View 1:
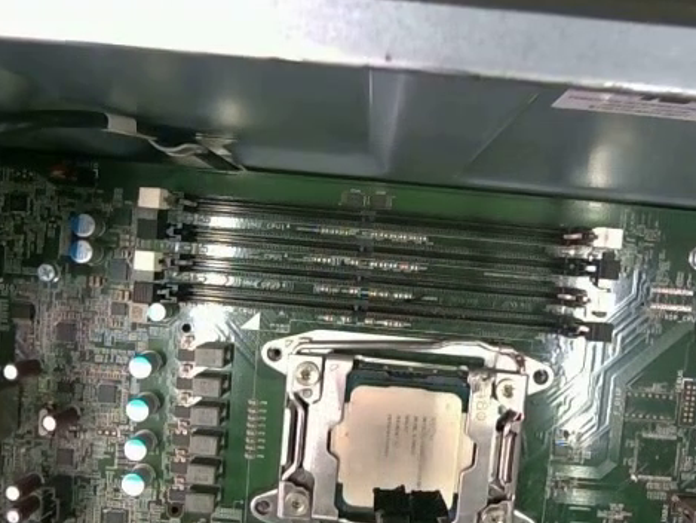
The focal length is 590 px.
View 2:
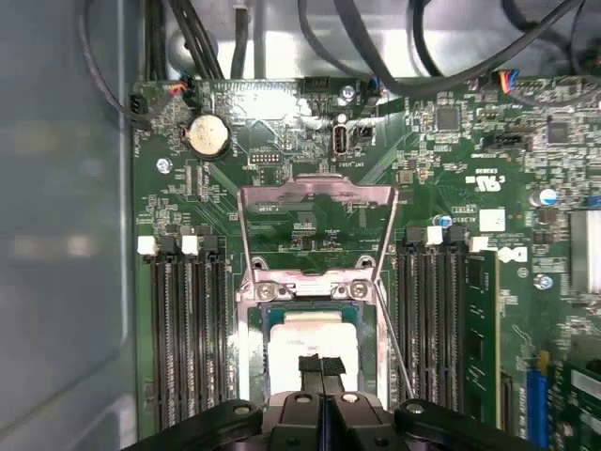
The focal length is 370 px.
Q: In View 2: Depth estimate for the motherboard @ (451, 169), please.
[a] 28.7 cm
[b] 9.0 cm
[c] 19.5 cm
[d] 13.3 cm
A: [c] 19.5 cm
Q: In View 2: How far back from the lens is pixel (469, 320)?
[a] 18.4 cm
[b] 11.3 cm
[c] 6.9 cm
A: [a] 18.4 cm
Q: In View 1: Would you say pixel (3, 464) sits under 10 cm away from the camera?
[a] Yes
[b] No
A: [b] No
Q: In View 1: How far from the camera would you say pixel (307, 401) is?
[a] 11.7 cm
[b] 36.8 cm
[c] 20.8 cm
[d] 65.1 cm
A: [c] 20.8 cm
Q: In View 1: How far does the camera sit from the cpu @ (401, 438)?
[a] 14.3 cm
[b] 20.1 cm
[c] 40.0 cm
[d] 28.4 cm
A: [b] 20.1 cm
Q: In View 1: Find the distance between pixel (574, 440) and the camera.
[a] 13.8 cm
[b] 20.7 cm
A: [b] 20.7 cm
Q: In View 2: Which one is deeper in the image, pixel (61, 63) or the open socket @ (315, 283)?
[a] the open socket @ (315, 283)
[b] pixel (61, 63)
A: [a] the open socket @ (315, 283)
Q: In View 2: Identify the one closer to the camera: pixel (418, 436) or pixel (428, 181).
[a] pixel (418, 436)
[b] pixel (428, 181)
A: [a] pixel (418, 436)
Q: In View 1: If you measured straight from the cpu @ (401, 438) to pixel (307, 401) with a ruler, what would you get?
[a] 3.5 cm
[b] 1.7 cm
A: [a] 3.5 cm
